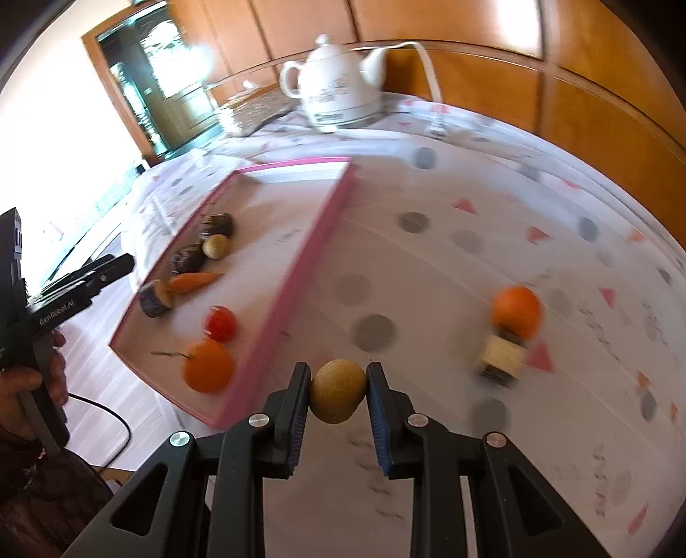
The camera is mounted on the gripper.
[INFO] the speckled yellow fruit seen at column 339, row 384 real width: 22 mm
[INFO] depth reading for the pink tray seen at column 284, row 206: 289 mm
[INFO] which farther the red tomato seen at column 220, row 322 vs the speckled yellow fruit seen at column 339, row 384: the red tomato
